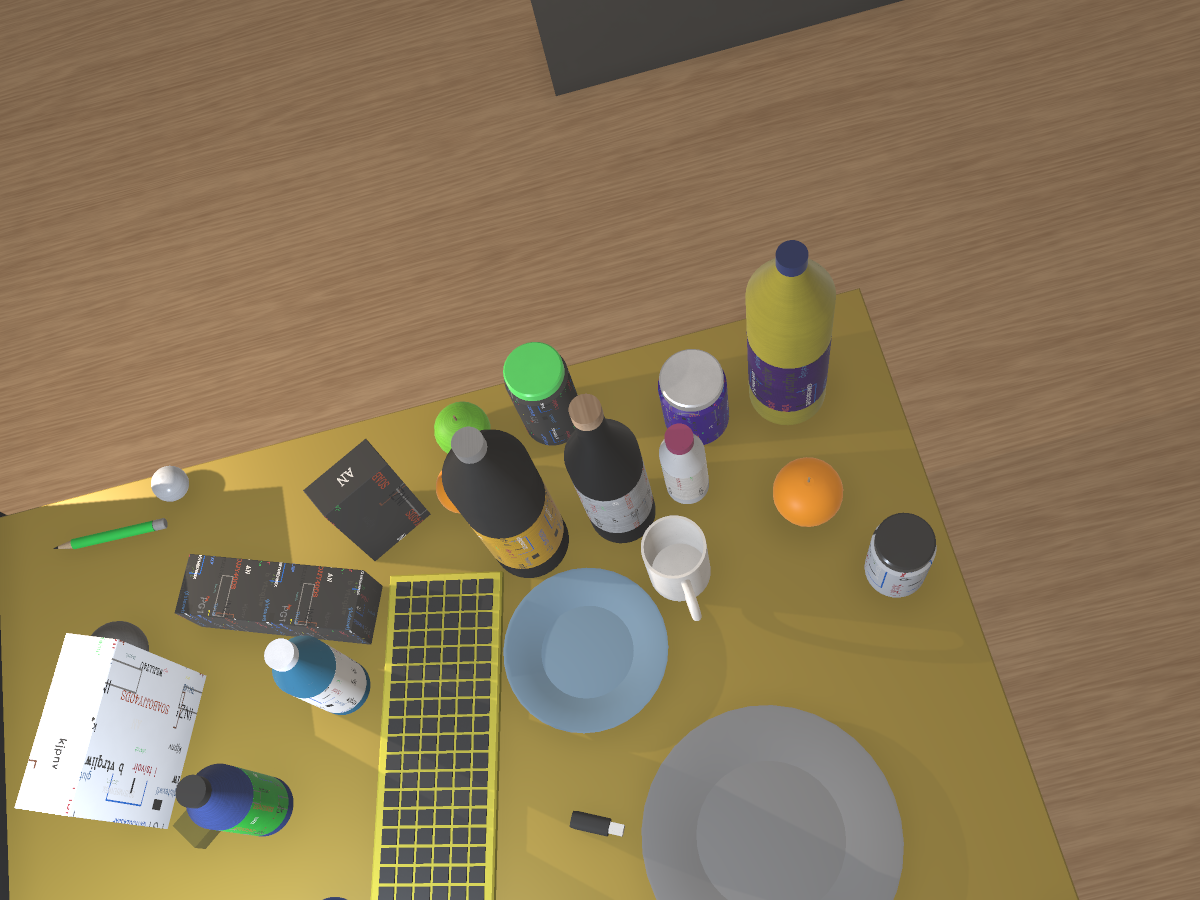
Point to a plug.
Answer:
(595, 824)

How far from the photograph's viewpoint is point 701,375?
4.195 ft

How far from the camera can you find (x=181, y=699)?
4.262 ft

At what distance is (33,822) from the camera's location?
4.319ft

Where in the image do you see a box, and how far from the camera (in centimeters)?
(112, 734), 117.1 centimeters

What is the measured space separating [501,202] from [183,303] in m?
0.644

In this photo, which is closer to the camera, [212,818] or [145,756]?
[212,818]

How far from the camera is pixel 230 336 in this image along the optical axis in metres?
2.251

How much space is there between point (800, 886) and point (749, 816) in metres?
0.082

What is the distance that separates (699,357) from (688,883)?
544 mm

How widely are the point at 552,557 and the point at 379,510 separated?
0.195 m

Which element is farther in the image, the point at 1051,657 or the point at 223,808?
the point at 1051,657

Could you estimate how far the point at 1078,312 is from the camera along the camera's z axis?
6.703 ft

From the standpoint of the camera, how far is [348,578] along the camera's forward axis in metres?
1.296

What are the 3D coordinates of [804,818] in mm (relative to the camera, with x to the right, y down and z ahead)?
(208, 375, 1208)

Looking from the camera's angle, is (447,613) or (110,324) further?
(110,324)

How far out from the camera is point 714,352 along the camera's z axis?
1.412m

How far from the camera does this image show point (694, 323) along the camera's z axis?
2.132 m

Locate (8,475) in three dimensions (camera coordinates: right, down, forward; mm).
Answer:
(-1098, 47, 2206)
